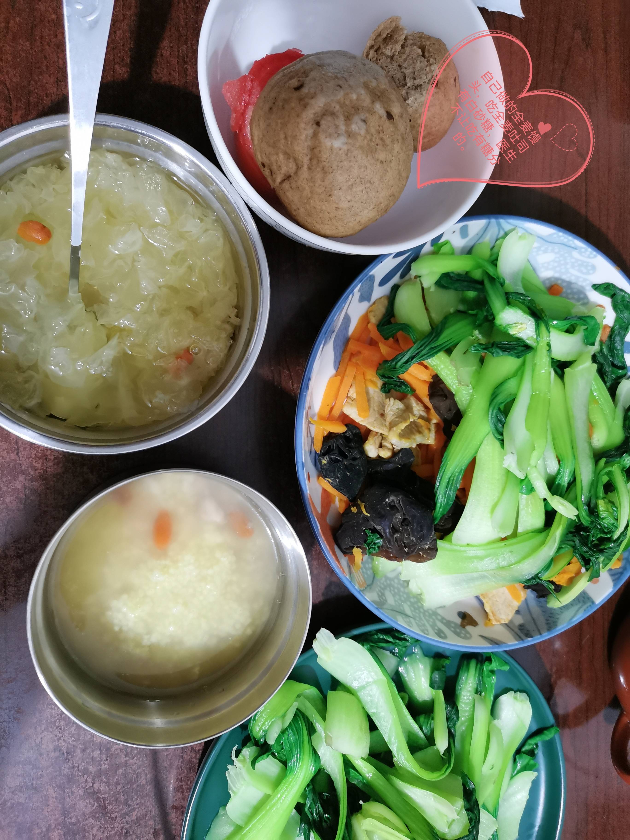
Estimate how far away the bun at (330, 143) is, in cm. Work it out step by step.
Opposite edges: (330, 50), (330, 237)
Real span ≈ 9.6 cm
Span in pixels = 237 - 50 = 187 px
Focal length ≈ 650 px
Distance = focal length · real span / span in pixels = 650 · 9.6 / 187 = 33.4 cm
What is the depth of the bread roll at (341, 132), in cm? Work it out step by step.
Opposite edges: (331, 51), (331, 237)
Real span ≈ 9.5 cm
Span in pixels = 237 - 51 = 186 px
Distance = focal length · real span / span in pixels = 650 · 9.5 / 186 = 33.2 cm
